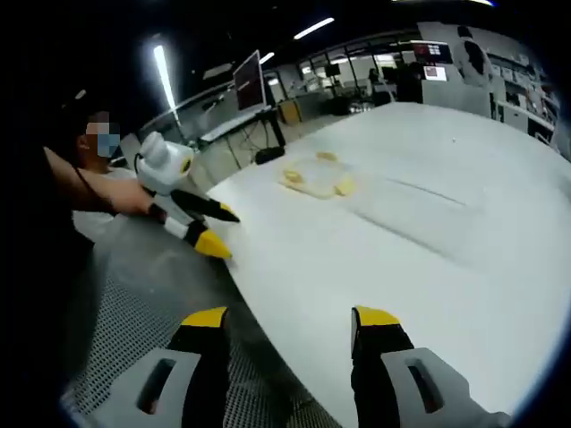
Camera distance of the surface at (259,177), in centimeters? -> ~48.3 centimeters.
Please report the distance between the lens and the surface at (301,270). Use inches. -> ~8.4 inches.
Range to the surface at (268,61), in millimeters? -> ~4157 millimeters.
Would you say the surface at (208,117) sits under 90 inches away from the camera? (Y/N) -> N.
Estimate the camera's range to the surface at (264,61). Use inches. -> ~163.0 inches.
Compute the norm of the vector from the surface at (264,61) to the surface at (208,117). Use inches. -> ~92.1 inches.
